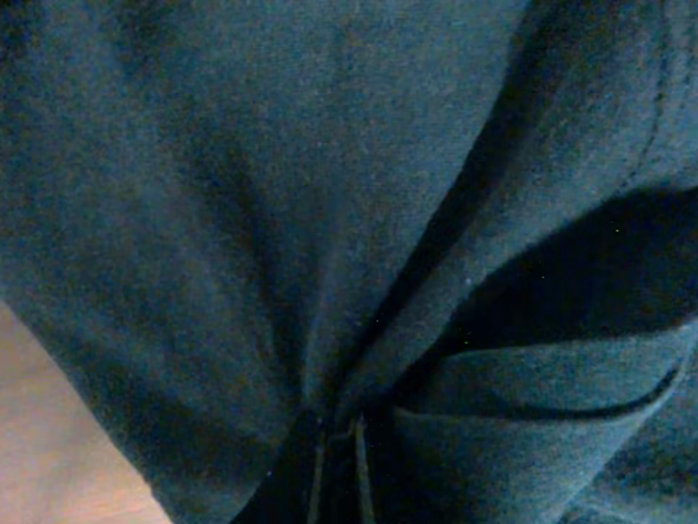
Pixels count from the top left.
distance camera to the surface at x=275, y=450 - 104 millimeters
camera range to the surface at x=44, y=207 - 102 millimeters
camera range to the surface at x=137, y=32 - 91 millimeters
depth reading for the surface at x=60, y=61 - 94 millimeters
